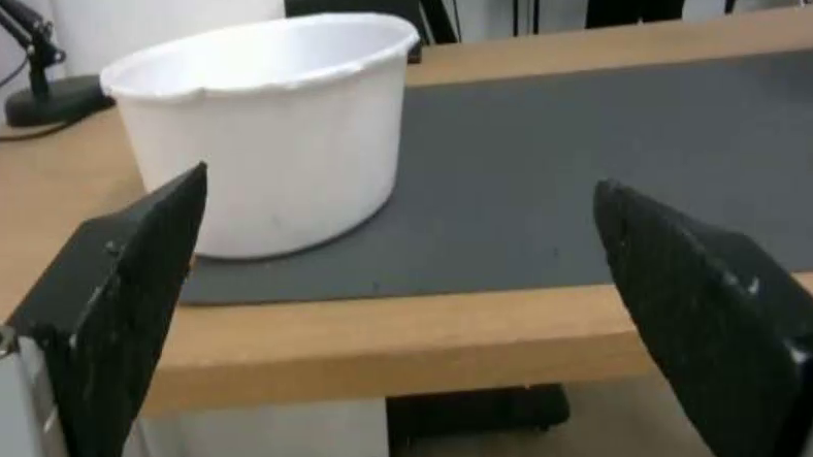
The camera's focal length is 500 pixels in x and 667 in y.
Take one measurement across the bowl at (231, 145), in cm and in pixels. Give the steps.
Real size ≈ 18.2 cm
Opposite edges: (137, 164), (401, 112)
Apparent size = sqrt((401 - 137)^2 + (164 - 112)^2) = 269 px
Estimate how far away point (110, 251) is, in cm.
9.2
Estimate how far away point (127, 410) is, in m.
0.092
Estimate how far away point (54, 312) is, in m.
0.080
